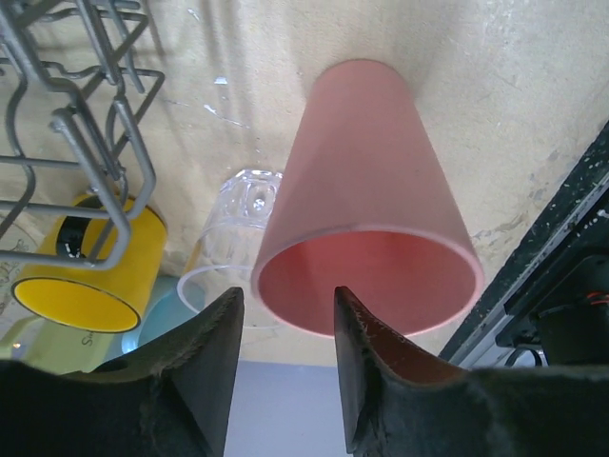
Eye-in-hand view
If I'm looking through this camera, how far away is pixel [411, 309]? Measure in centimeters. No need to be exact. Depth: 17cm.
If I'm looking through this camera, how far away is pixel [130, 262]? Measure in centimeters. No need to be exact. Depth: 27cm.
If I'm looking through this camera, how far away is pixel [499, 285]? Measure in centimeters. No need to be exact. Depth: 37cm.
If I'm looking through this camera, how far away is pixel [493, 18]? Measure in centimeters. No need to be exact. Depth: 18cm.
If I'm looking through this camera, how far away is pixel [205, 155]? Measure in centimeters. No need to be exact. Depth: 26cm.
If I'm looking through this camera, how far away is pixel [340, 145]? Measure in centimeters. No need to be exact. Depth: 14cm.
